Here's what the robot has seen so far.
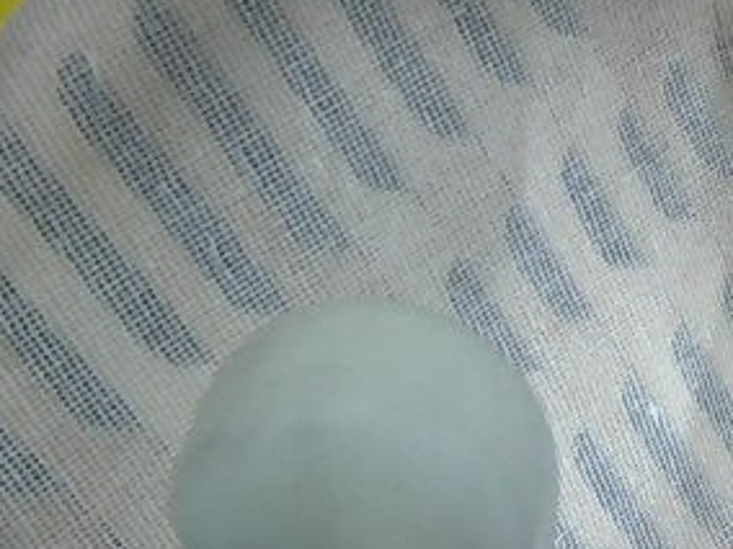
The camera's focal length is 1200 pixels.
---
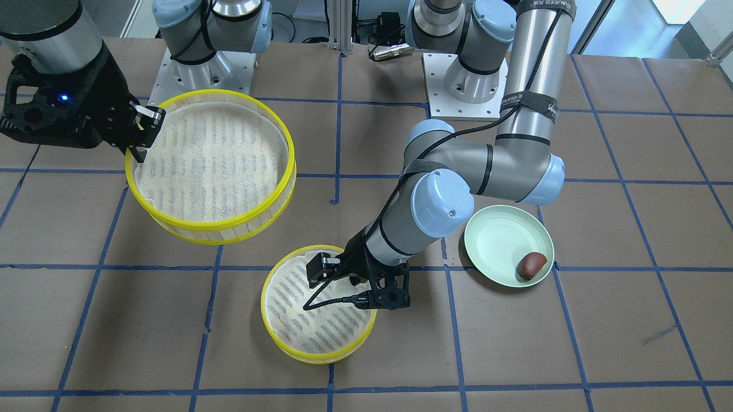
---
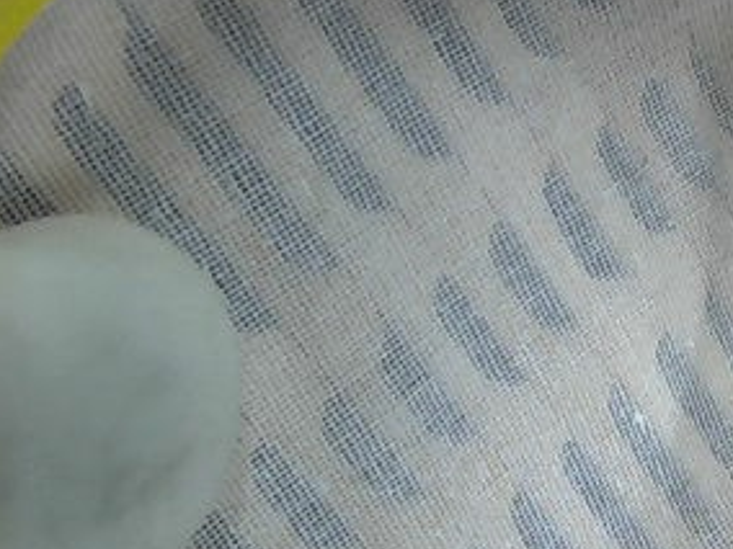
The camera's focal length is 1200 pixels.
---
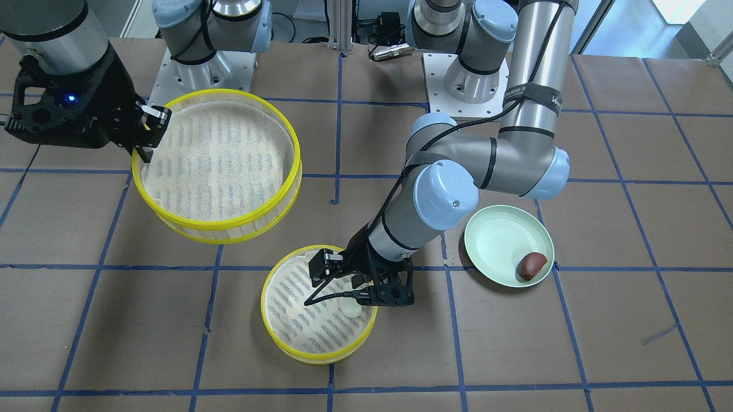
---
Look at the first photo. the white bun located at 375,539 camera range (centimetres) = 17.2
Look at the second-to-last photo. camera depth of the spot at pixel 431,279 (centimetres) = 24.6
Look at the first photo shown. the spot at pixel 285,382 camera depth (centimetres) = 18.2
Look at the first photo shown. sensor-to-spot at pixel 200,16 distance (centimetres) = 20.8
